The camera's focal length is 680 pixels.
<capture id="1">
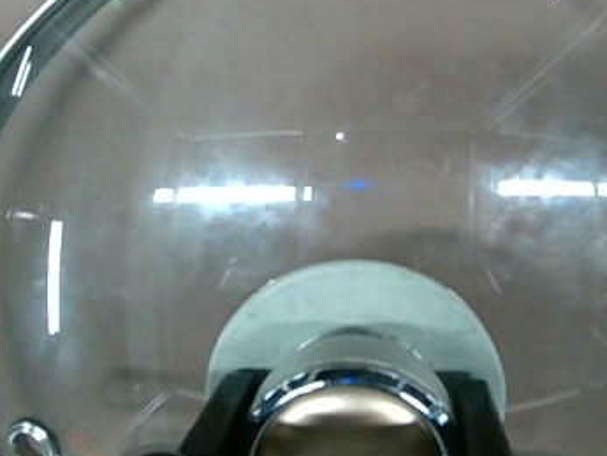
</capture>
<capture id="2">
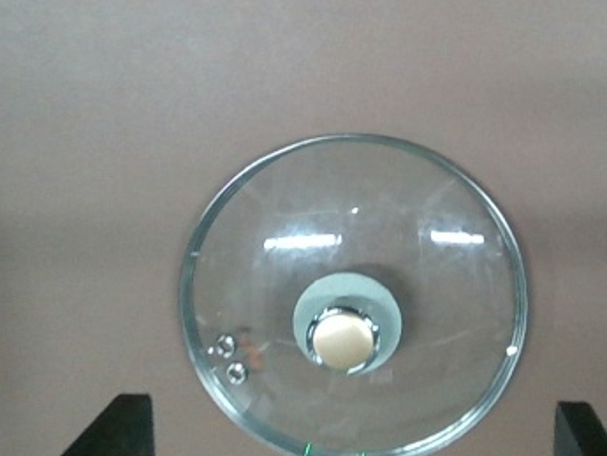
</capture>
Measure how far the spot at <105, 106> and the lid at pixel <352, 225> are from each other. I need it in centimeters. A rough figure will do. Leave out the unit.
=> 18
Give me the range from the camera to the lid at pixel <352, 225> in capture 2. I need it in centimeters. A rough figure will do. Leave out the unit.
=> 47
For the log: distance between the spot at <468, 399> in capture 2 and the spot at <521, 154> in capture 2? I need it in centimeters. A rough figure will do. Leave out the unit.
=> 18
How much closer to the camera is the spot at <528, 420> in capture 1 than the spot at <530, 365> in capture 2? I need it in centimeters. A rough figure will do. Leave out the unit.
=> 26
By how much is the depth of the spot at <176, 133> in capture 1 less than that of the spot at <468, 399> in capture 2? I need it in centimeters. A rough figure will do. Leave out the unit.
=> 28
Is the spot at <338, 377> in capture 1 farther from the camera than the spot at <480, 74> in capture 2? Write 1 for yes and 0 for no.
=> 0
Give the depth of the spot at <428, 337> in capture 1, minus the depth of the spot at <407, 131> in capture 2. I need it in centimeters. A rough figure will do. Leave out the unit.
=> -29
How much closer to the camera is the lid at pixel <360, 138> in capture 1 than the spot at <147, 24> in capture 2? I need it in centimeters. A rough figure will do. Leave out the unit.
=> 26
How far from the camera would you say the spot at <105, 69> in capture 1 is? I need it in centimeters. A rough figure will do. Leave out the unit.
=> 20
